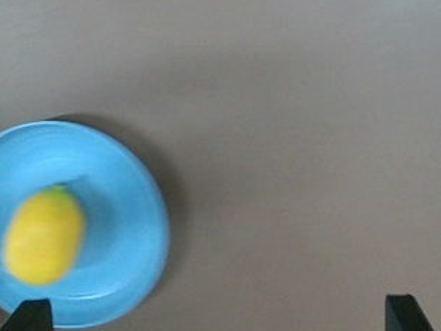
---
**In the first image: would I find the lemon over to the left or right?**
Left.

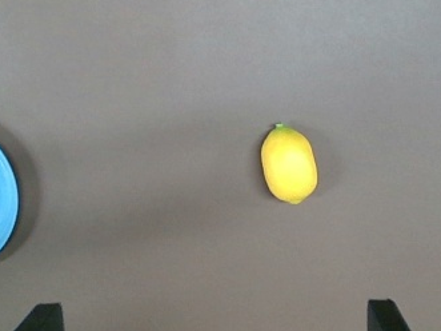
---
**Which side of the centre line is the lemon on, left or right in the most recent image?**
Right.

